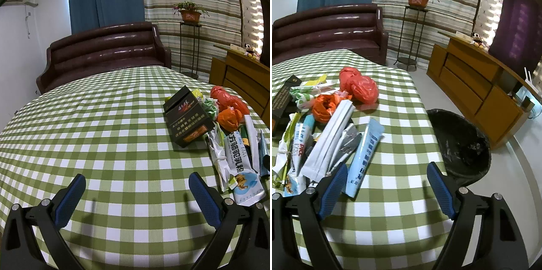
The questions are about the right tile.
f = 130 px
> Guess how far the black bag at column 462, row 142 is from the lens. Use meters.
0.373 m
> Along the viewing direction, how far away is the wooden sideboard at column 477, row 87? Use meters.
0.924 m
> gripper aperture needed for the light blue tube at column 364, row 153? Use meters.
0.016 m
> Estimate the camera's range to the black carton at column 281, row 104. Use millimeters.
126 mm
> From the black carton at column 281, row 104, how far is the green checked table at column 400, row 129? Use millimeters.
166 mm
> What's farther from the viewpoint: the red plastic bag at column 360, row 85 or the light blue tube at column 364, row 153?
The red plastic bag
